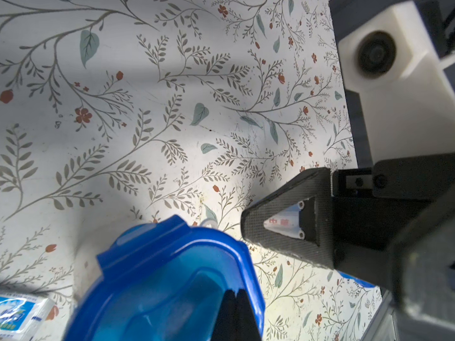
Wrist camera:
Please state the horizontal and vertical adjustment that aligns the gripper's axis with the toothpaste tube. Roughly is fine. left 159 millimetres / down 59 millimetres
how far ahead of the gripper tips is the toothpaste tube along its axis
Roughly is fine. 31 millimetres
